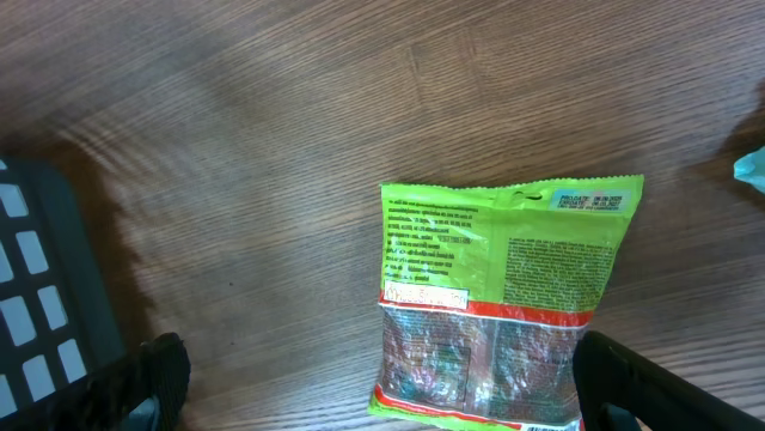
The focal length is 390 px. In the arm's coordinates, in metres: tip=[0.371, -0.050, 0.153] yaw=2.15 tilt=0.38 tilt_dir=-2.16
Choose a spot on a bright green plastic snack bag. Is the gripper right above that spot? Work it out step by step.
Bright green plastic snack bag: at (500, 253)
Where the gripper would land: (417, 250)
Error right in the picture ~ 0.047 m
Error up in the picture ~ 0.000 m
Picture right, in the arm's axes = (cos(yaw), sin(yaw)) = (cos(2.15), sin(2.15)) = (-0.547, 0.837)
Picture up, in the arm's axes = (-sin(yaw), cos(yaw)) = (-0.837, -0.547)
Move = error right * picture right + error up * picture up = 0.047 * (-0.547, 0.837) + 0.000 * (-0.837, -0.547) = (-0.026, 0.039) m
Target = tip + move = (0.371, -0.050) + (-0.026, 0.039) = (0.345, -0.011) m
Length of the move = sqrt((-0.026)**2 + 0.039**2) = 0.047 m
Lined up (within 0.02 m)? 0.047 >= 0.02, so no
